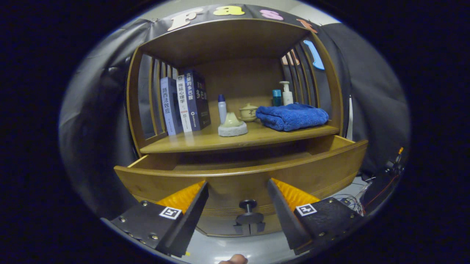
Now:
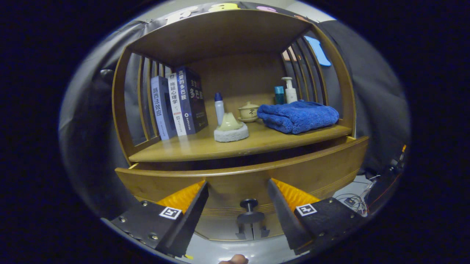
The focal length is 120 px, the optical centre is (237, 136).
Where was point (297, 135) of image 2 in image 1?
[288, 132]
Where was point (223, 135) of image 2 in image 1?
[226, 130]
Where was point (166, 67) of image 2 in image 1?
[173, 68]
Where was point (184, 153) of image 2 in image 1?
[193, 145]
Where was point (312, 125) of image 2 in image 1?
[301, 124]
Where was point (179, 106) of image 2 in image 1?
[186, 105]
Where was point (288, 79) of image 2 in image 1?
[286, 83]
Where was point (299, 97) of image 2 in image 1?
[294, 99]
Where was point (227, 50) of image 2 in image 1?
[230, 55]
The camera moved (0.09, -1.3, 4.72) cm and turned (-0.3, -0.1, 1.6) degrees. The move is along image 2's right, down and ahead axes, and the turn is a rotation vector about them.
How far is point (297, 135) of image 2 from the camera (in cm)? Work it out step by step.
Match in image 1: (288, 132)
Lens distortion: too large to triangulate
Depth by eye ≈ 21.0 cm
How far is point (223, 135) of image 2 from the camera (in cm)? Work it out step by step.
Match in image 1: (226, 130)
Lens distortion: small
Corrected for the turn = (226, 130) rotated by (0.3, 0.1, -1.6) degrees = (226, 130)
Shift in y = 130 - 135 = -5 px, too small to triangulate
Depth by eye ≈ 23.4 cm
